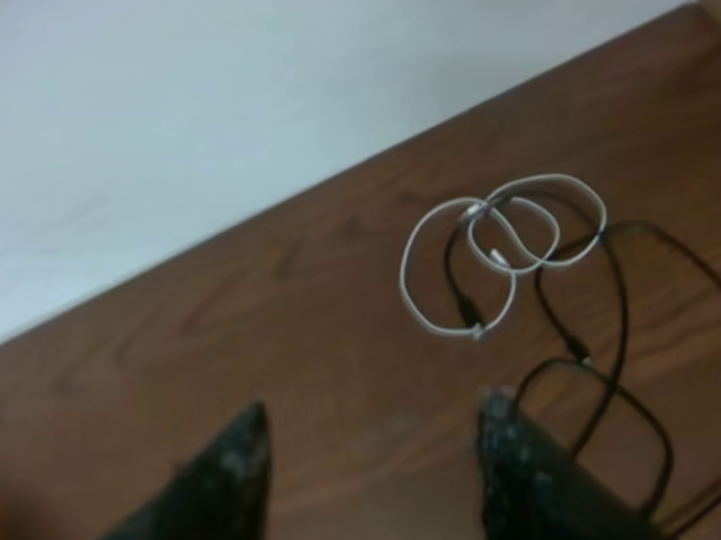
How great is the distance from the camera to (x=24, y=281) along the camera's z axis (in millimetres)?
631

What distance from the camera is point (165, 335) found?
64.9cm

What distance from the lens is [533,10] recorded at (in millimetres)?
523

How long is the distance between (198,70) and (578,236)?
40.1 centimetres

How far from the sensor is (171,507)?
0.199 feet

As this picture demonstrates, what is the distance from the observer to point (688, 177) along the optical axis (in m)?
0.511

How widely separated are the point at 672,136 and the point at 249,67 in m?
0.434

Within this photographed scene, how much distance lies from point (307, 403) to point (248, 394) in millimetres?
74

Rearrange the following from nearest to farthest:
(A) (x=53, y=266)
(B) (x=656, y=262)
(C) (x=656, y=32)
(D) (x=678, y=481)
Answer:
(D) (x=678, y=481), (B) (x=656, y=262), (C) (x=656, y=32), (A) (x=53, y=266)

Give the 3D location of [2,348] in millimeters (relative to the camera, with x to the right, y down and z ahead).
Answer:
(-508, 111, 732)

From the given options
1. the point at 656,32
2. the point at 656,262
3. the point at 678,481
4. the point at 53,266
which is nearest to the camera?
the point at 678,481

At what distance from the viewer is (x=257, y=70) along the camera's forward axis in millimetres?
481

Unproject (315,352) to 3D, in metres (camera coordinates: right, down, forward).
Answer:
(-0.050, 0.092, 0.575)

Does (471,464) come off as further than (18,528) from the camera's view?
No

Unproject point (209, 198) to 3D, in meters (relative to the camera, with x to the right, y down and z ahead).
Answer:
(-0.177, -0.085, 0.609)

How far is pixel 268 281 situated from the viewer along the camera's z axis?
0.628 m

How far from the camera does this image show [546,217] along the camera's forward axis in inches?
21.44

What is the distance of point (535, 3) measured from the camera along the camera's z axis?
0.515 metres

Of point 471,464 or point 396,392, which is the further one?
point 396,392

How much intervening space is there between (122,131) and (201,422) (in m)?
0.325

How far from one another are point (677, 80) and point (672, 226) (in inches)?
6.93

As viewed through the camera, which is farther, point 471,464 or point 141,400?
point 141,400

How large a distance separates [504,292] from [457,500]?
206 millimetres
